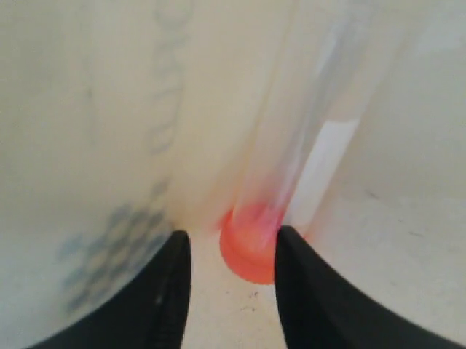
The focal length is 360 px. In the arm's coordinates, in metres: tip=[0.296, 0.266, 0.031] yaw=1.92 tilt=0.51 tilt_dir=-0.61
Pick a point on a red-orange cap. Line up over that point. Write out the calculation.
Red-orange cap: pixel (252, 254)
Where the gripper would land: (261, 200)
Error right in the picture ~ 0.000 m
Error up in the picture ~ -0.022 m
Picture right, in the arm's axes = (cos(yaw), sin(yaw)) = (cos(1.92), sin(1.92)) = (-0.342, 0.940)
Picture up, in the arm's axes = (-sin(yaw), cos(yaw)) = (-0.940, -0.342)
Move = error right * picture right + error up * picture up = 0.000 * (-0.342, 0.940) + (-0.022) * (-0.940, -0.342) = (0.021, 0.008) m
Target = tip + move = (0.296, 0.266) + (0.021, 0.008) = (0.317, 0.274) m
Length of the move = sqrt(0.021**2 + 0.008**2) = 0.022 m
Lined up before moving (within 0.02 m)? 0.022 >= 0.02, so no
